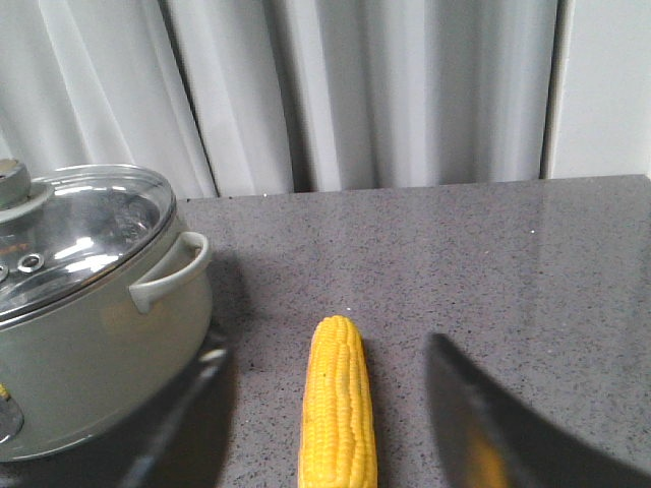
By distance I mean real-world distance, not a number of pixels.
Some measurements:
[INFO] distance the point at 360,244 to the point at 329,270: 5.9 cm.
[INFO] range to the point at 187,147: 69.4 cm.
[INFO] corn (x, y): 338,404
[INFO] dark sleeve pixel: Not found.
